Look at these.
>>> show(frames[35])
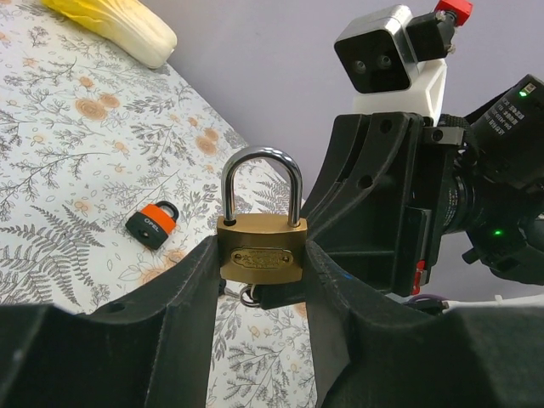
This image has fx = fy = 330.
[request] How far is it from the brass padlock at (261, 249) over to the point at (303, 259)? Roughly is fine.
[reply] 2cm
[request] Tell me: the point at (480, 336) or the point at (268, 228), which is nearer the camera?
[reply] The point at (480, 336)
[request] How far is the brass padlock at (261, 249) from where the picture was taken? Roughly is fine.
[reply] 14cm
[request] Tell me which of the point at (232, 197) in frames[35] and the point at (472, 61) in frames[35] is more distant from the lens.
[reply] The point at (472, 61) in frames[35]
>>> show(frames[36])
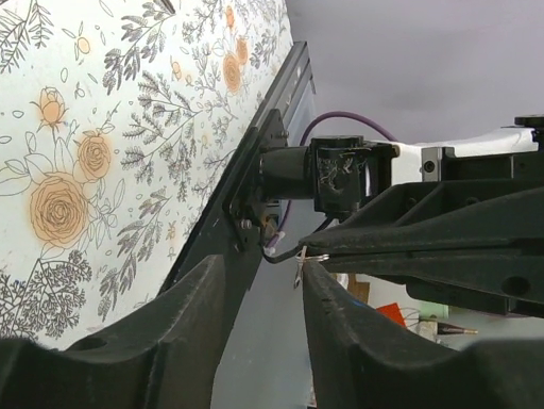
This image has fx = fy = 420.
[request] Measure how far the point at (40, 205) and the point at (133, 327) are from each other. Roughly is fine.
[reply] 16cm
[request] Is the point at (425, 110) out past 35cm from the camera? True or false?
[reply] True
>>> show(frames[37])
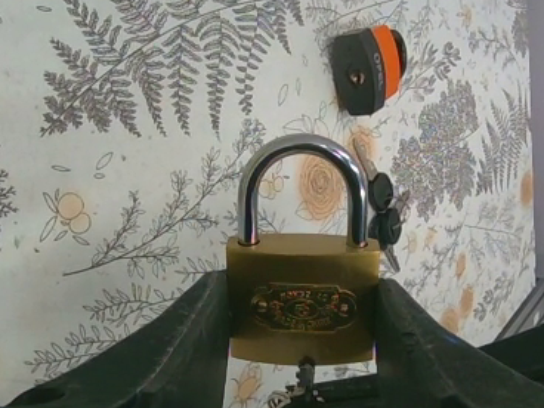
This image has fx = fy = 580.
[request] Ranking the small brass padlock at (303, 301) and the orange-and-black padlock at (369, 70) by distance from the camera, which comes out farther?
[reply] The orange-and-black padlock
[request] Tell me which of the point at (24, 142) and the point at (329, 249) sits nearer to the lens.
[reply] The point at (329, 249)
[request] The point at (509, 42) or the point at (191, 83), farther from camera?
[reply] The point at (509, 42)
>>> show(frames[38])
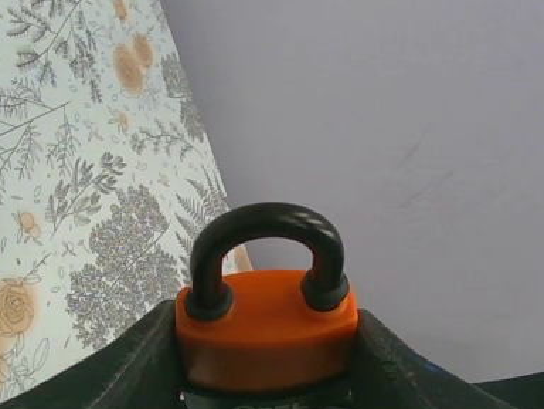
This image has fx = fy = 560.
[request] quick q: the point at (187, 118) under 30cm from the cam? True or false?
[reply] False
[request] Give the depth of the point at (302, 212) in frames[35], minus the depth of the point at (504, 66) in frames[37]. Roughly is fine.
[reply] -34cm
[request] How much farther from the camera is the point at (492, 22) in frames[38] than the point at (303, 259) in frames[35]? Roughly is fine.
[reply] 40cm
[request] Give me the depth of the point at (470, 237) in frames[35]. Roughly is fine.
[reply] 27cm
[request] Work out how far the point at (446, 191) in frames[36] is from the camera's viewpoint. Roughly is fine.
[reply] 19cm
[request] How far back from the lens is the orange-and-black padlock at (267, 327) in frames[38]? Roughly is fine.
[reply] 12cm
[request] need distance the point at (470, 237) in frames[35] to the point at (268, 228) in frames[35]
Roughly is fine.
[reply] 21cm
